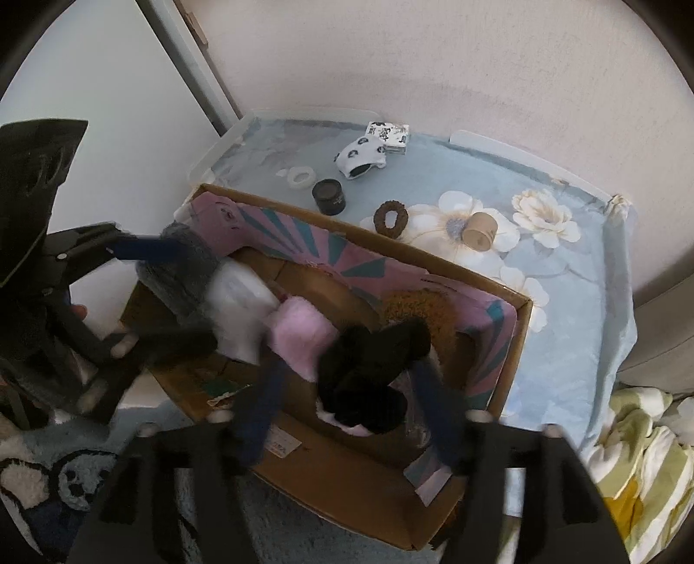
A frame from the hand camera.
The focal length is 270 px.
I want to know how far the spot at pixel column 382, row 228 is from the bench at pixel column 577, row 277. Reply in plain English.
Best guess: 24 cm.
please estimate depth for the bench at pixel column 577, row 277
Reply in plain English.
22 cm from the camera.
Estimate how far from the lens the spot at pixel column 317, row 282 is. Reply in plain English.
The depth is 27 cm.
